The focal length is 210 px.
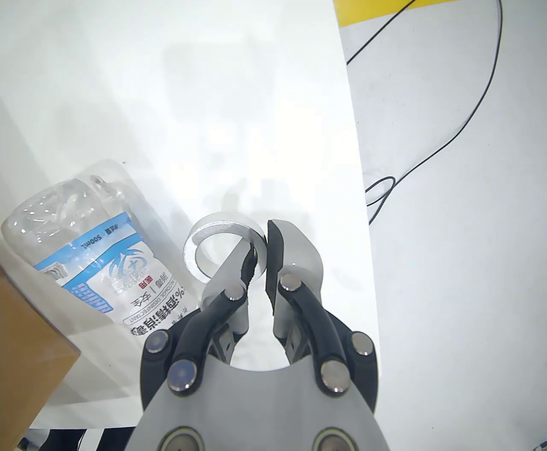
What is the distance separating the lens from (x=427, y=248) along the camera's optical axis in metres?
0.81

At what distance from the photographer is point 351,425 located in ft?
0.17

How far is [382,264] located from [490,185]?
19.69 inches

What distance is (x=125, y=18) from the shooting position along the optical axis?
0.368 feet

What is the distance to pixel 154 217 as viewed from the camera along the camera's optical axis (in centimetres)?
16.6

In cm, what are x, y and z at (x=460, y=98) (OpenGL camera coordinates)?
(63.3, 42.4, -62.1)

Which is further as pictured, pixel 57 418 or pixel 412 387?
pixel 412 387

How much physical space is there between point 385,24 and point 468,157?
0.52 metres

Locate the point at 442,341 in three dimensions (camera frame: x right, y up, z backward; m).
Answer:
(0.878, -0.575, -1.004)

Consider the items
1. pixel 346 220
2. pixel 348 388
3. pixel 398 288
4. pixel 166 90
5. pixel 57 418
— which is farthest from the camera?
pixel 398 288

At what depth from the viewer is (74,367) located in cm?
24.8

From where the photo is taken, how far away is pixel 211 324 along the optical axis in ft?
0.24

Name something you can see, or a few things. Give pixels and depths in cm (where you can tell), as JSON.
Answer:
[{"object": "white table", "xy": [240, 106], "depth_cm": 13.5}, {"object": "metal ring", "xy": [222, 238]}, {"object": "black cable", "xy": [442, 149]}, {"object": "clear bottle", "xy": [93, 265]}]

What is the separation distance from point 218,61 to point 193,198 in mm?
94

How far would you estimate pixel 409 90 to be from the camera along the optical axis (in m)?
0.62

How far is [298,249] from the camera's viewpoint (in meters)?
0.10

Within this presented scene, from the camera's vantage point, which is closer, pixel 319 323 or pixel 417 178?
pixel 319 323

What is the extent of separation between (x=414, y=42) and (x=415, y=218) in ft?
1.89
